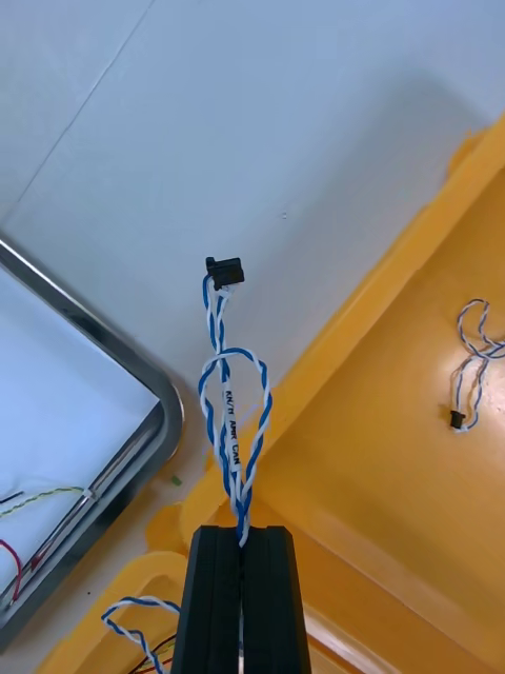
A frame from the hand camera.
Tell me if pixel (128, 566) is farther away than pixel (73, 229). (yes/no)

no

I need the actual distance from pixel (175, 176) to pixel (444, 141), not the on-screen one. [centimetres] Reply in plain English.

Roughly 16.8 centimeters.

So how far is pixel (73, 229) from pixel (483, 259) in centimetres? Reply in plain English.

Around 26.2 centimeters.

distance from camera to pixel (483, 259) in centimetres? Reply in plain English.

26.1 centimeters from the camera.

what is distance of pixel (175, 176) to the camera
[centimetres] Reply in plain English.

It's roughly 25.9 centimeters from the lens.

